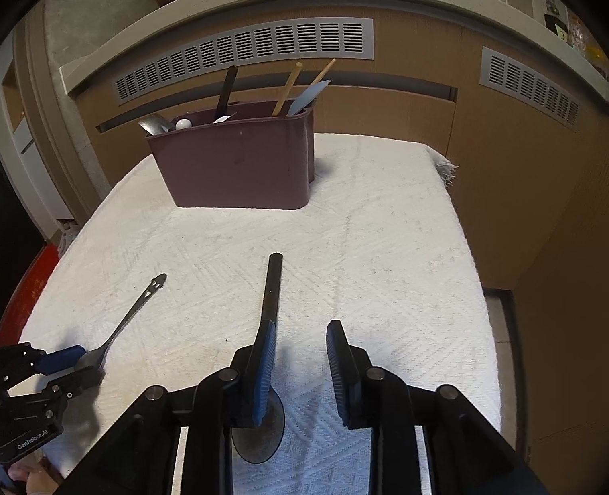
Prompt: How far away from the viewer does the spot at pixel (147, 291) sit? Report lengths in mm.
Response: about 202 mm

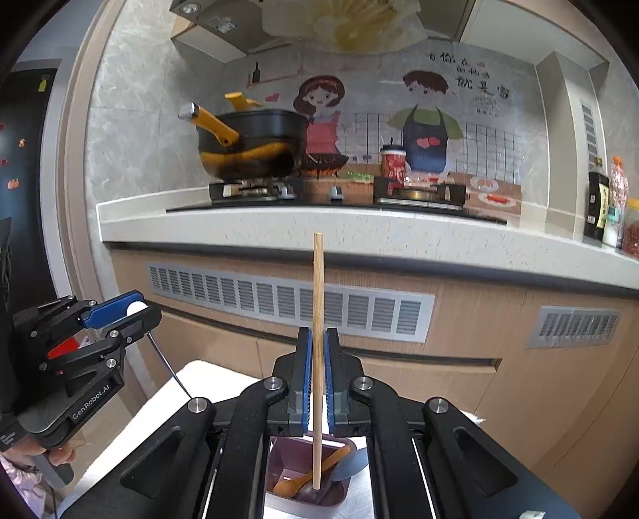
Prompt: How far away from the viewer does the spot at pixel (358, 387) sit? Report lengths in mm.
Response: about 81 mm

